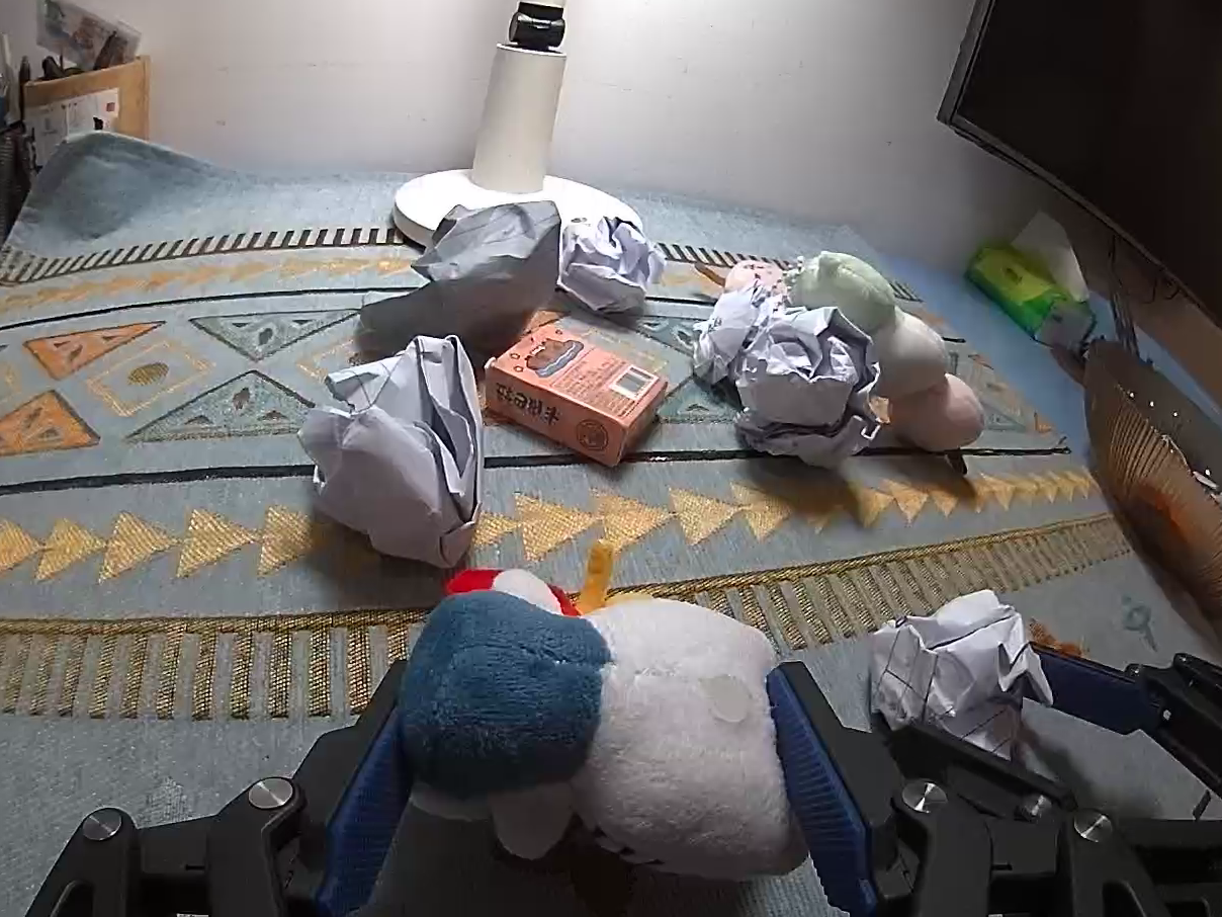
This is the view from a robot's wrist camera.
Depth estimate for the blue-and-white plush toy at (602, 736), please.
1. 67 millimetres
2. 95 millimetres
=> 2
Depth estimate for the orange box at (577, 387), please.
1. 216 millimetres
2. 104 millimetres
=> 1
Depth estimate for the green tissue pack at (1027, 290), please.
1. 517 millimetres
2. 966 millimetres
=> 1
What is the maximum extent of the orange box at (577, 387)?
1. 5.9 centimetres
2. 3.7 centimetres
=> 1
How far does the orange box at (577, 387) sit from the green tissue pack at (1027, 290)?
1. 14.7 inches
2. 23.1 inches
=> 2
